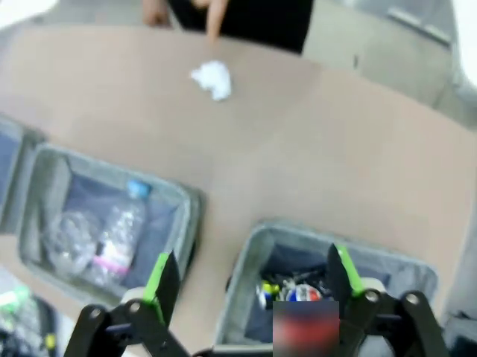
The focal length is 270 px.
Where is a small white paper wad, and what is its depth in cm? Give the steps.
Location: (212, 78)
Endpoints: (204, 90), (227, 67)
Size in the image = √((227 − 204)² + (90 − 67)²) = 33 px
Physical size ≈ 5.2 cm
Depth = focal length × physical size / size in the image = 270 × 5.2 / 33 = 42.5 cm
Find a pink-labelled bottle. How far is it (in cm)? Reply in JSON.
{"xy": [118, 238], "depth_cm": 37.3}
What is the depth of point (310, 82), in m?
0.423
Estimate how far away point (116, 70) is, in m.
0.459
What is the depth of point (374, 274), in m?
0.372
